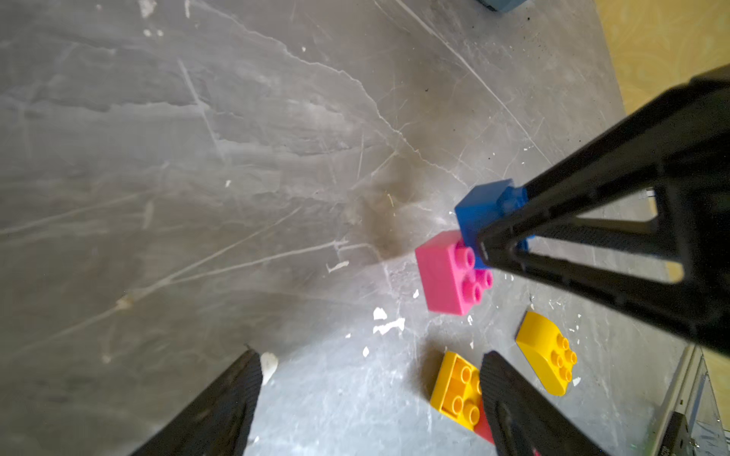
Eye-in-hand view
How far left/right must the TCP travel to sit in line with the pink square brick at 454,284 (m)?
About 0.039 m to the right, I think.
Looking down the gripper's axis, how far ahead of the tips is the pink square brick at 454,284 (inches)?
Roughly 1.1 in ahead of the tips.
